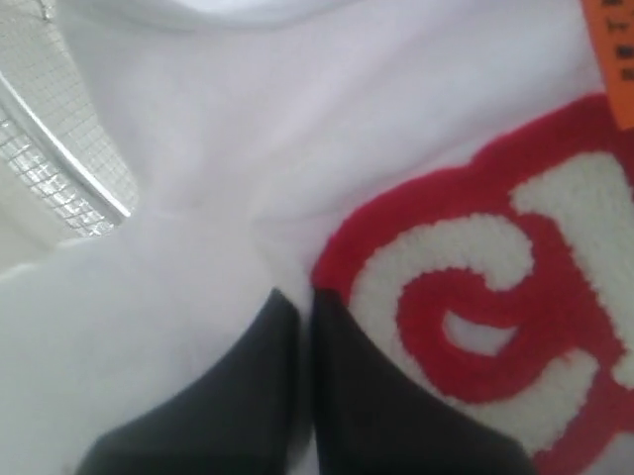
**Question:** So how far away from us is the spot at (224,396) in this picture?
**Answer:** 2.8in

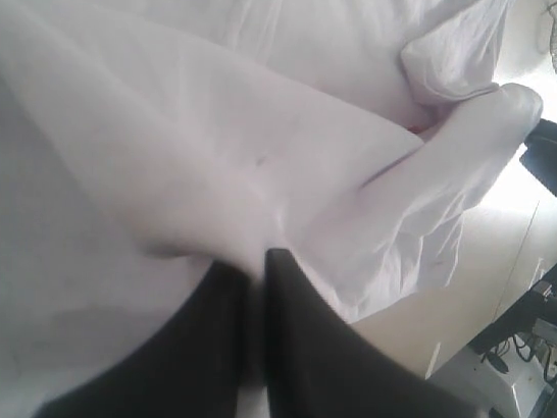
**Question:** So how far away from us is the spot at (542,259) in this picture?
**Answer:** 42.8in

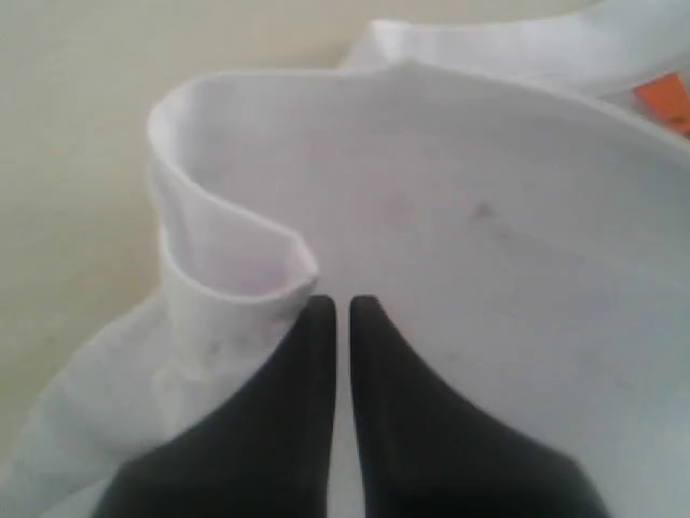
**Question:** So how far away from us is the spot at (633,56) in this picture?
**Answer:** 6.0in

